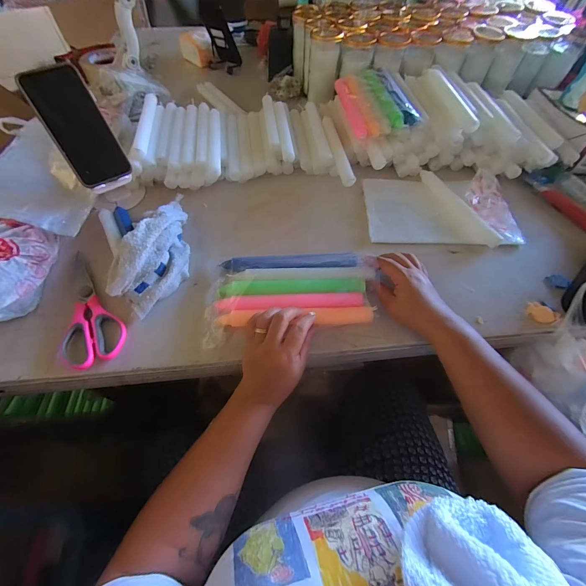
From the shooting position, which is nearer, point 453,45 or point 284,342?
point 284,342

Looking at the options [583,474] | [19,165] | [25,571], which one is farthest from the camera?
[25,571]

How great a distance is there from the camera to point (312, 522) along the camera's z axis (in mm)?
242

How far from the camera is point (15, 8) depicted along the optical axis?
927 mm

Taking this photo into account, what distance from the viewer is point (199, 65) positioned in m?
0.884

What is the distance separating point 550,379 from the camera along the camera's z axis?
17.21 inches

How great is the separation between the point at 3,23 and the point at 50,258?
1.013 metres

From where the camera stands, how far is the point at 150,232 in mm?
429

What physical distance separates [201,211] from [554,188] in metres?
0.675

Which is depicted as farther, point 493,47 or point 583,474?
point 493,47

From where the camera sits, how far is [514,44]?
0.674 meters

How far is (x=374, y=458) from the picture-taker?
460 mm

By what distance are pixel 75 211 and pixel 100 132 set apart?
0.130 metres

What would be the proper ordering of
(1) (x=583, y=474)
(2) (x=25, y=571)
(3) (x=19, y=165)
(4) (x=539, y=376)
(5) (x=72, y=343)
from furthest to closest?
1. (2) (x=25, y=571)
2. (3) (x=19, y=165)
3. (4) (x=539, y=376)
4. (5) (x=72, y=343)
5. (1) (x=583, y=474)

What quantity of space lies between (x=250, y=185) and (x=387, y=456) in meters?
0.530

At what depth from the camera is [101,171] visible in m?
0.472

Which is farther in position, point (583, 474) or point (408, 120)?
point (408, 120)

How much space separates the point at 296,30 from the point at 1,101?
31.86 inches

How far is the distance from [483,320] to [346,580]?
0.362 m

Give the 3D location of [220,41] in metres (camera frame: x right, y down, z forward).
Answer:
(-0.208, -0.720, 0.841)

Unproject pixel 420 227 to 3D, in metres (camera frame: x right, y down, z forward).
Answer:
(0.218, -0.111, 0.501)

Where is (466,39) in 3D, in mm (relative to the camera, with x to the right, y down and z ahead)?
(385, -563, 654)

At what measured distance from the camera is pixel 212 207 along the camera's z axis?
0.544 metres
